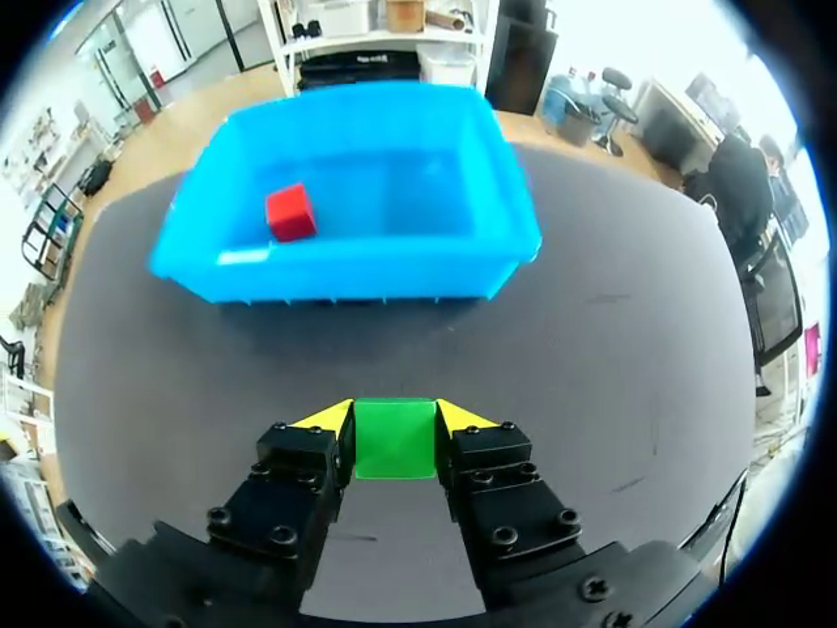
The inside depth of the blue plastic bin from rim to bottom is 7 cm.
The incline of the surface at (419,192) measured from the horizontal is 1 deg.
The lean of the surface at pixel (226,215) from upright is 3 deg.
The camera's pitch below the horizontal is 72 deg.
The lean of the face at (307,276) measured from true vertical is 6 deg.
